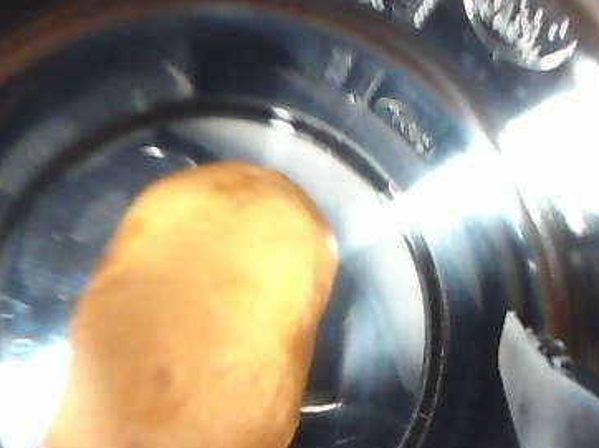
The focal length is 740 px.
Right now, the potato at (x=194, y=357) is 2.6 cm from the gripper tips.
